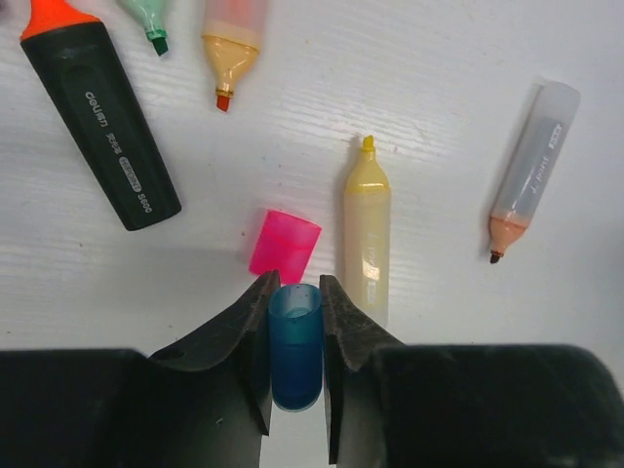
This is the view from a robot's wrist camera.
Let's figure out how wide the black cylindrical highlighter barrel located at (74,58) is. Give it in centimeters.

3 cm

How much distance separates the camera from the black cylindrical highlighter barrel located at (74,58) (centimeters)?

13 cm

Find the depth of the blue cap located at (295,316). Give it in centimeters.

11 cm

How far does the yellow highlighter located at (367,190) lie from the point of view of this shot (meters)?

0.18 m

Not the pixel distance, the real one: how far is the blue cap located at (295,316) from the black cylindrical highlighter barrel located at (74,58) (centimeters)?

11 cm

